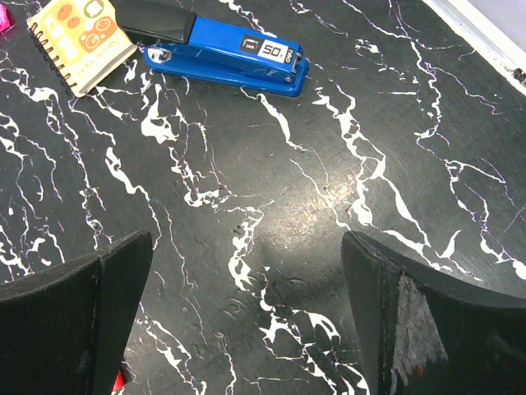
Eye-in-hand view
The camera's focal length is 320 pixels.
- How far is it from the fingertips to the blue stapler seen at 189,45?
(A) 17 centimetres (B) 8 centimetres
- (A) 17 centimetres
